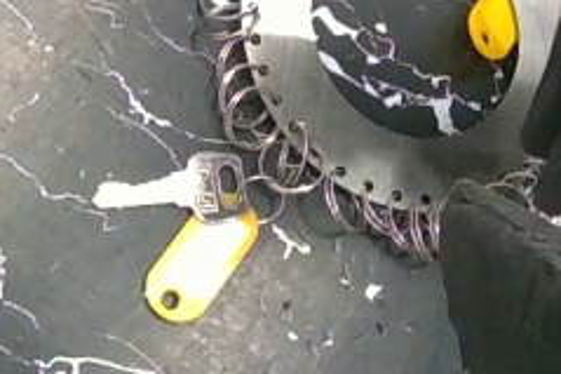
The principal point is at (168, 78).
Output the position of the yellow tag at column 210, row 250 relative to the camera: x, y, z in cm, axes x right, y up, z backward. (1.4, -5.7, -30.9)
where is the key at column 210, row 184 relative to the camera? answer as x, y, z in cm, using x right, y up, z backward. (1.4, -3.6, -31.5)
